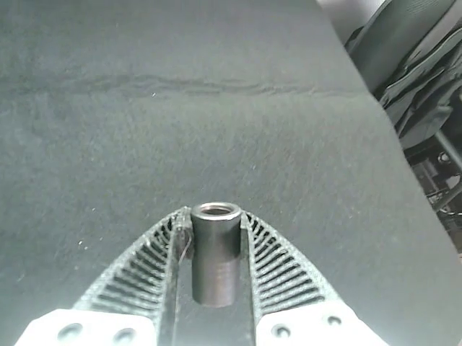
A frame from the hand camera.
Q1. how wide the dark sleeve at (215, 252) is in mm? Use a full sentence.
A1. A gripper closing on the dark sleeve at (215, 252) needs an opening of about 18 mm.

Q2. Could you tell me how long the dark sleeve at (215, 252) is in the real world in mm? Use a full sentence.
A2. The overall length of the dark sleeve at (215, 252) works out to 42 mm.

